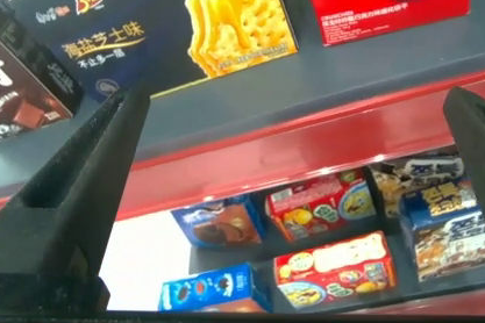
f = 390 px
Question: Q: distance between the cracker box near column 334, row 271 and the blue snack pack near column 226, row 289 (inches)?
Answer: ~5.7 inches

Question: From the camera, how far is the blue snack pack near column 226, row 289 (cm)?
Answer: About 51.7 centimeters from the camera.

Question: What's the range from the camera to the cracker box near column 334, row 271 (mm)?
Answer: I'd estimate 494 millimeters.

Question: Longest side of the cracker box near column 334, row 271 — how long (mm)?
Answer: About 149 millimeters.

